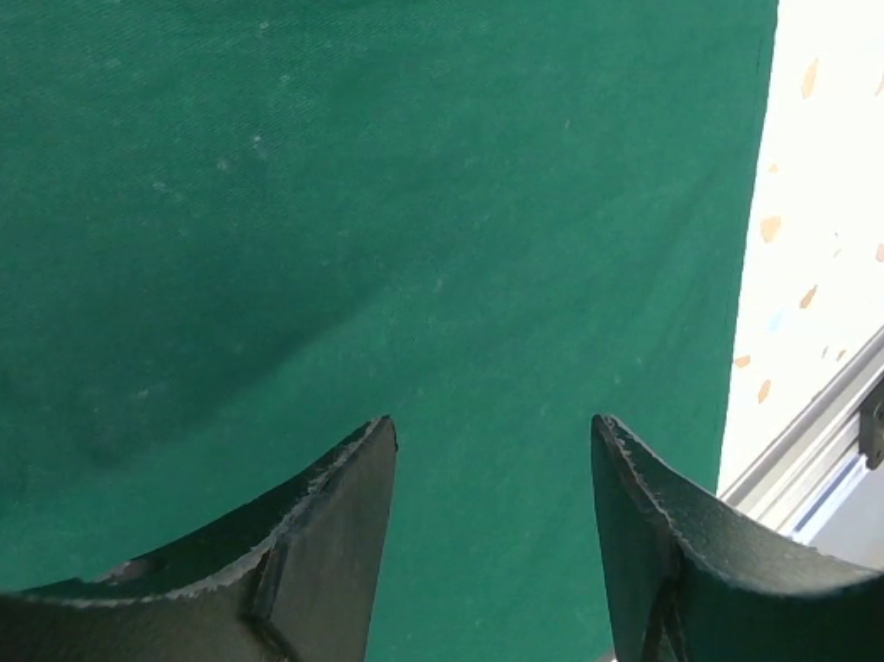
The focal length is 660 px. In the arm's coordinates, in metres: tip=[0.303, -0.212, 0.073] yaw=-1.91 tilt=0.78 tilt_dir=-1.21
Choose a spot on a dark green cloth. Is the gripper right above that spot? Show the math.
Dark green cloth: pixel (329, 166)
Where the gripper would land: (377, 340)
Gap right in the picture ~ -0.009 m
Gap up in the picture ~ 0.051 m
Picture right, in the arm's axes = (cos(yaw), sin(yaw)) = (cos(-1.91), sin(-1.91)) = (-0.333, -0.943)
Picture up, in the arm's axes = (-sin(yaw), cos(yaw)) = (0.943, -0.333)
Move = gap right * picture right + gap up * picture up = -0.009 * (-0.333, -0.943) + 0.051 * (0.943, -0.333) = (0.051, -0.008) m
Goal = tip + move = (0.303, -0.212) + (0.051, -0.008) = (0.354, -0.220) m
Distance to move = sqrt(0.051**2 + (-0.008)**2) = 0.052 m
Lined up (within 0.02 m)? 0.052 >= 0.02, so no
